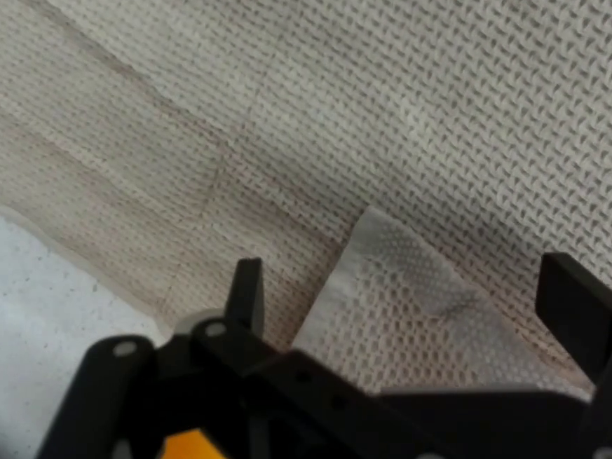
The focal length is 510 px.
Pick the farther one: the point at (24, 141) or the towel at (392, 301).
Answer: the point at (24, 141)
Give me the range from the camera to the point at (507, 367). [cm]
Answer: 20 cm
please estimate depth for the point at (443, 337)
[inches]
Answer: 8 in
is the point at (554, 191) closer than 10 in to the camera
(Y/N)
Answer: Y
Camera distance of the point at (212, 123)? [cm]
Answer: 21 cm
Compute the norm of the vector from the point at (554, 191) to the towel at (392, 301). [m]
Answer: 0.07 m
